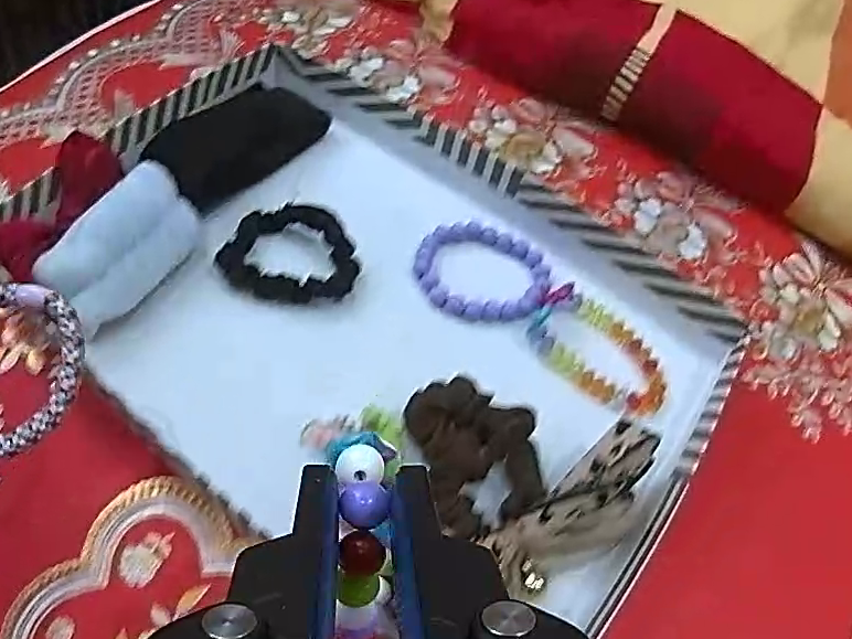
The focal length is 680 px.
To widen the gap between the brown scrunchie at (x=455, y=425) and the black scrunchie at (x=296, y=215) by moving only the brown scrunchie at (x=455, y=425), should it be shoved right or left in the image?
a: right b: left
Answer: a
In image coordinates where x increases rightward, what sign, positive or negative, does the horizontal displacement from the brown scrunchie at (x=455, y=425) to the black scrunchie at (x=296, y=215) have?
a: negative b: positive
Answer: a
